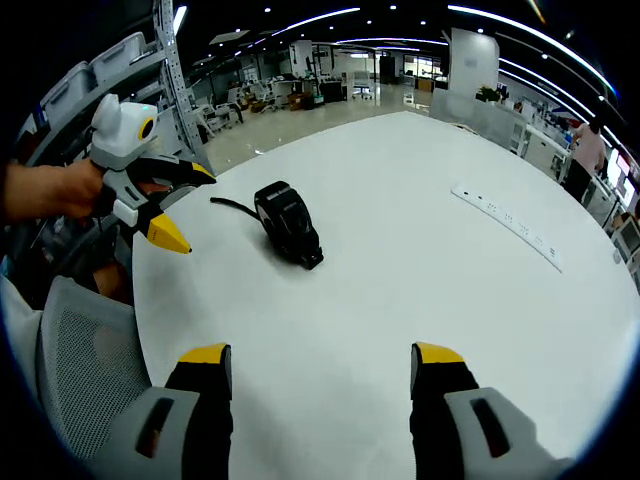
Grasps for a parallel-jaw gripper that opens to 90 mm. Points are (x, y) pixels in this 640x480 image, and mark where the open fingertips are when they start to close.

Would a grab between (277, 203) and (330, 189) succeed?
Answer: No

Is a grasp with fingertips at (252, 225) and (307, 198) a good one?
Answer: Yes

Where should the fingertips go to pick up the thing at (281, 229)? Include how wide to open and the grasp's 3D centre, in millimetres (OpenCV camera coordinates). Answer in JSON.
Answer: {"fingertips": [[264, 230], [307, 204]], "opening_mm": 63, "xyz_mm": [-44, -35, 245]}

